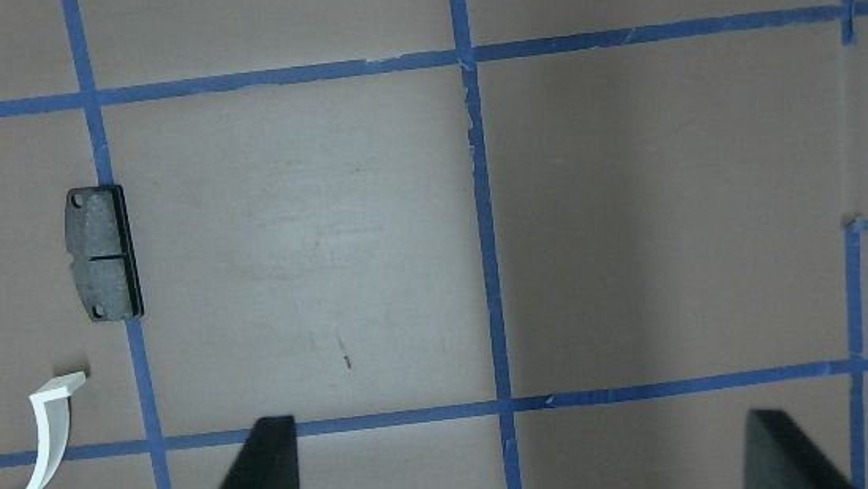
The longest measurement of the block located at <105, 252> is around 4 inches.
